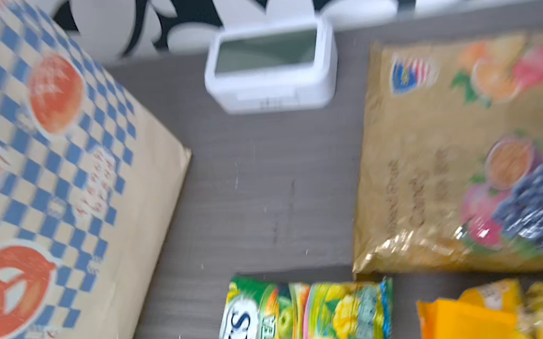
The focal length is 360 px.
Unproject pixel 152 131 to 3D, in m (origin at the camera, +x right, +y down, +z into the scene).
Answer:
(-0.109, -0.032, 0.345)

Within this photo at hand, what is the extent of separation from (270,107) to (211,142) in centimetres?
7.9

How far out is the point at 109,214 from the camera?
0.935ft

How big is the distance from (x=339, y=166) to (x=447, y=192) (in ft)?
0.393

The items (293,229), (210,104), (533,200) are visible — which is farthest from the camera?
(210,104)

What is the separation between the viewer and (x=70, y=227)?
0.824ft

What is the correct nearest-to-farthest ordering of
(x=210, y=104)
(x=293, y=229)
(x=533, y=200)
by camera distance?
1. (x=533, y=200)
2. (x=293, y=229)
3. (x=210, y=104)

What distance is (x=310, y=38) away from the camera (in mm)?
372

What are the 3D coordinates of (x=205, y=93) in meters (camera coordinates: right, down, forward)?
(-0.081, -0.088, 0.467)

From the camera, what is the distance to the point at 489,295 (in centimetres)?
21.3

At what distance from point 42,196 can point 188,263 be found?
16.2cm

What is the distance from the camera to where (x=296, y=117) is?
1.289 ft

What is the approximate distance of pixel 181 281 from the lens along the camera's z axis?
0.358m

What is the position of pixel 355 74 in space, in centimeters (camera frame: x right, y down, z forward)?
(9.3, -9.5, 39.1)

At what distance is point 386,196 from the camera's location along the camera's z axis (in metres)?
0.269

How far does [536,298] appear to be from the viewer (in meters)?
0.214

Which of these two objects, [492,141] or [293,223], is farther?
[293,223]

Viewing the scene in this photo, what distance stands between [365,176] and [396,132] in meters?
0.041

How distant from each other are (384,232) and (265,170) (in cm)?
15.3

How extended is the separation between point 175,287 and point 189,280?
16 millimetres

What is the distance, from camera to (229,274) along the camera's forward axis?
0.341 meters

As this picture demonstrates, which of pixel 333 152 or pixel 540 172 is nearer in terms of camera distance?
pixel 540 172

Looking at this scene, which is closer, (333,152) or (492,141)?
(492,141)
